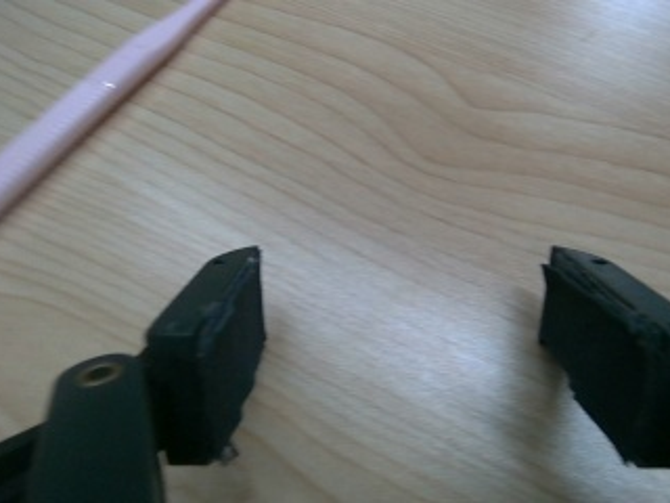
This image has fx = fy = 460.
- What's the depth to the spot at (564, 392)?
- approximately 0.099 m
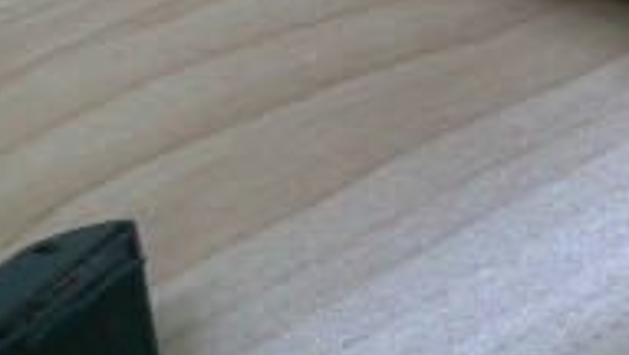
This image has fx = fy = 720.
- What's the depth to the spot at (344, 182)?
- approximately 0.111 m
